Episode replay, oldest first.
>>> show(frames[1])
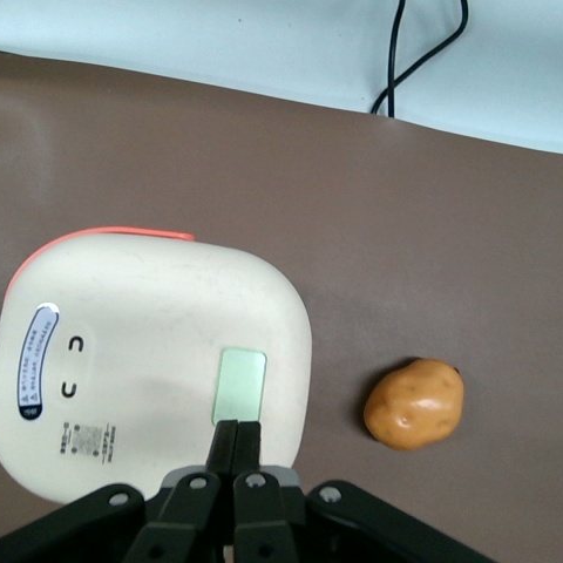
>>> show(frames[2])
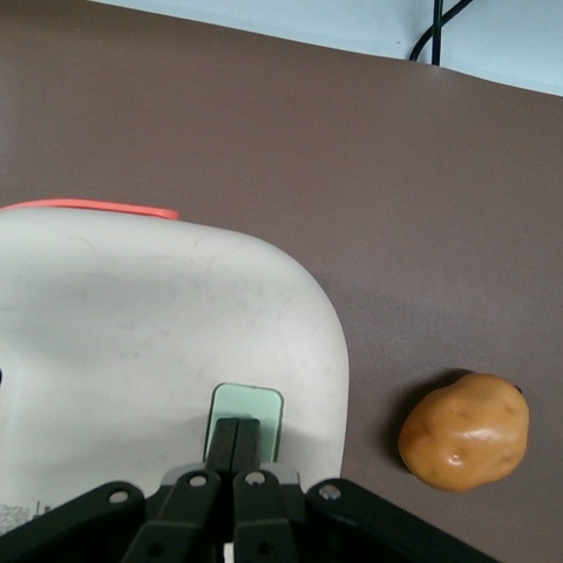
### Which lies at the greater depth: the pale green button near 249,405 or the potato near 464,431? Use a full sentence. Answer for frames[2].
Depth comparison of the pale green button near 249,405 and the potato near 464,431: the farther is the potato.

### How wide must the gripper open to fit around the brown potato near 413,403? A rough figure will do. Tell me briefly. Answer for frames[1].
The brown potato near 413,403 has a width of 0.09 m.

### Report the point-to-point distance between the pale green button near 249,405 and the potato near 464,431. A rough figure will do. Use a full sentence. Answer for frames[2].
From the pale green button near 249,405 to the potato near 464,431 it is 0.19 m.

